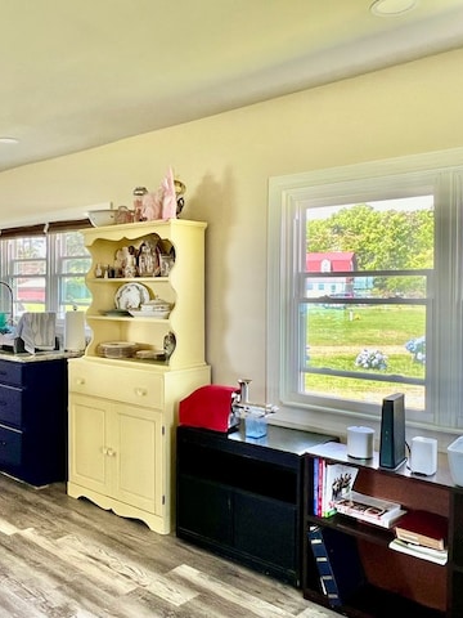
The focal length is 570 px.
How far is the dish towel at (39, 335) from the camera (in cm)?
414.8
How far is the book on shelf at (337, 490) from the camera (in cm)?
254.9
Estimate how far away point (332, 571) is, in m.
2.520
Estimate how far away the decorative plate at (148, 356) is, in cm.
362.5
